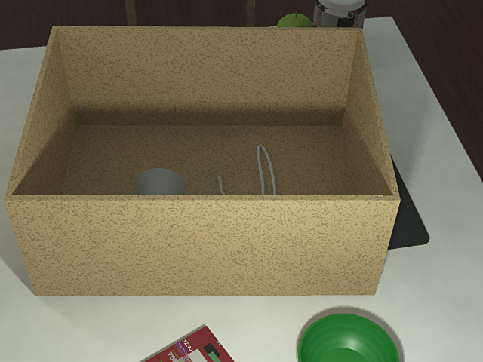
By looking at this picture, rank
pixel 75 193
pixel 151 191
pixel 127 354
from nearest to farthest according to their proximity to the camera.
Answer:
pixel 127 354 → pixel 151 191 → pixel 75 193

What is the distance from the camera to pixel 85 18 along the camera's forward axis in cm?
238.2

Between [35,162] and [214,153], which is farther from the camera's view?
[214,153]

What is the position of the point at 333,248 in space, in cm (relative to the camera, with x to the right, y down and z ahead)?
(10.0, 7.4, 78.5)

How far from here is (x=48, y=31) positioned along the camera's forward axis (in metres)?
2.329

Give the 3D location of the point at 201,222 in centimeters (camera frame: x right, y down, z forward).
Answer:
(-4.1, 4.4, 75.0)

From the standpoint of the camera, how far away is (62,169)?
3.124 feet

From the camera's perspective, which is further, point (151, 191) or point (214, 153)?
point (214, 153)

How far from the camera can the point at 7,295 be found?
847 millimetres

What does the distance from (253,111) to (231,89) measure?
0.174 feet

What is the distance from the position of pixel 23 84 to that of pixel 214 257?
1.641 feet

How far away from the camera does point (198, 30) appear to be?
0.926 meters

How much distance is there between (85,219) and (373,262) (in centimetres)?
31.9

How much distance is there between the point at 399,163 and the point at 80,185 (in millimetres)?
441

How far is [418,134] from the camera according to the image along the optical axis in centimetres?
105.0

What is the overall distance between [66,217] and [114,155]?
0.887 ft

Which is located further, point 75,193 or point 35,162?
point 75,193

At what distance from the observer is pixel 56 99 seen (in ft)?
3.011

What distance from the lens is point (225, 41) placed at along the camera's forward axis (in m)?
0.938

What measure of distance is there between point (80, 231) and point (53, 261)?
6.4 cm

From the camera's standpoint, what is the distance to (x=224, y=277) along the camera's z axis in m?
0.822

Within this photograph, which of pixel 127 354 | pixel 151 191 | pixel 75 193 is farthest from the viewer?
pixel 75 193

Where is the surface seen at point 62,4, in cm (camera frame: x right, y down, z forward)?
(-60.7, -59.7, 243.4)
